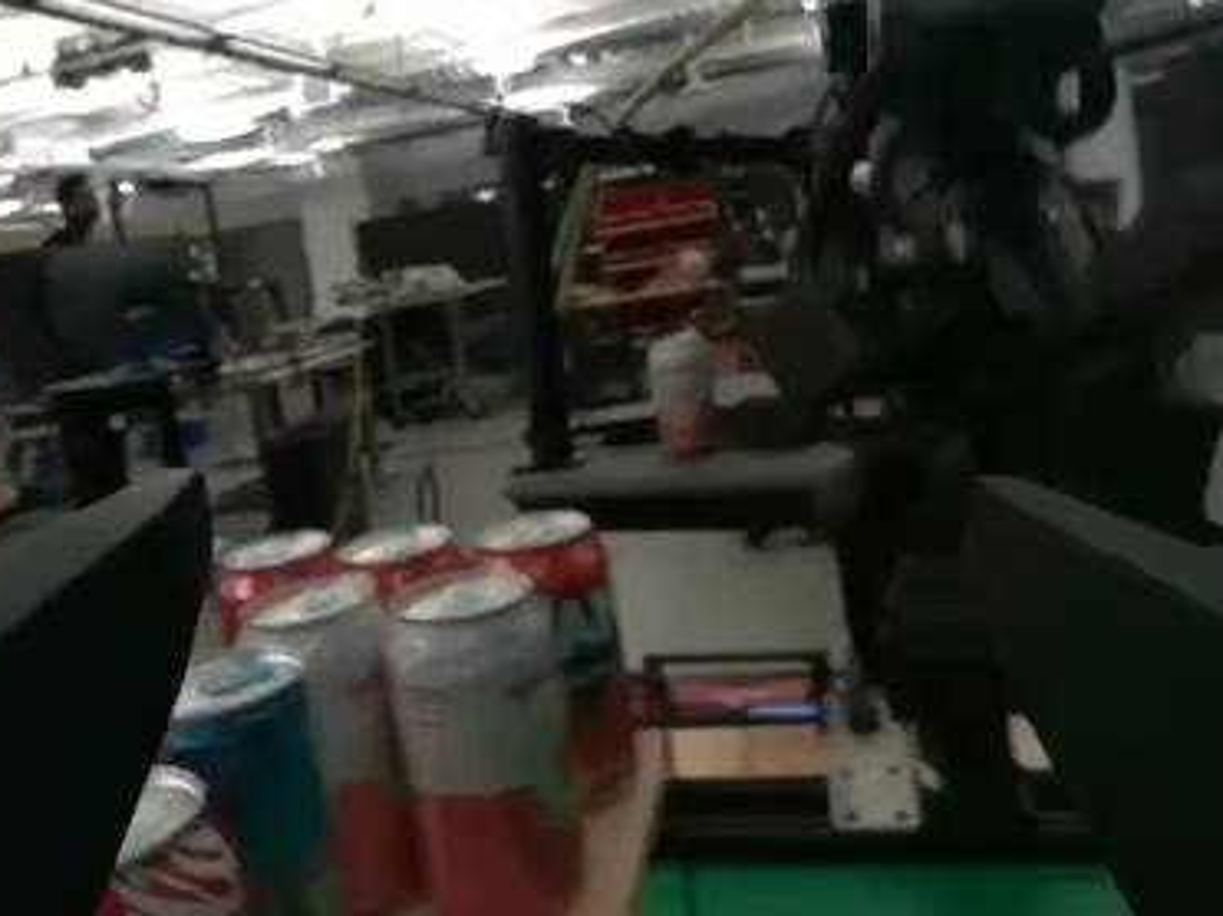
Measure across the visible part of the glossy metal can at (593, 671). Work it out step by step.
Real span ≈ 12.4 cm
Opposite edges: (525, 514), (636, 768)
Span in the image = √((636 − 525)² + (768 − 514)²) = 277 px
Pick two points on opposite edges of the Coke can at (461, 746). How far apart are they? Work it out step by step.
Real span ≈ 6.1 cm
Opposite edges: (403, 754), (566, 734)
Span in the image = √((566 − 403)² + (754 − 734)²) = 164 px
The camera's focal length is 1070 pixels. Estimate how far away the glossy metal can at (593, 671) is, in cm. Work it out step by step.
Distance = focal length × real span ÷ span in the image = 1070 × 12.4 ÷ 277 = 47.9 cm
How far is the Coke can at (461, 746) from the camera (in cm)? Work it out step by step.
Distance = focal length × real span ÷ span in the image = 1070 × 6.1 ÷ 164 = 39.8 cm
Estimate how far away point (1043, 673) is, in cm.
9.3
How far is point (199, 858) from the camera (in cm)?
26.1
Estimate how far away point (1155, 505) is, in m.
0.29
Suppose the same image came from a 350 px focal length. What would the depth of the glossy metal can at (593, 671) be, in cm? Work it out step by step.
Distance = focal length × real span ÷ span in the image = 350 × 12.4 ÷ 277 = 15.7 cm
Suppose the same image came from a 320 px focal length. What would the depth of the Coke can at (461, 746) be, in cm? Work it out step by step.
Distance = focal length × real span ÷ span in the image = 320 × 6.1 ÷ 164 = 11.9 cm
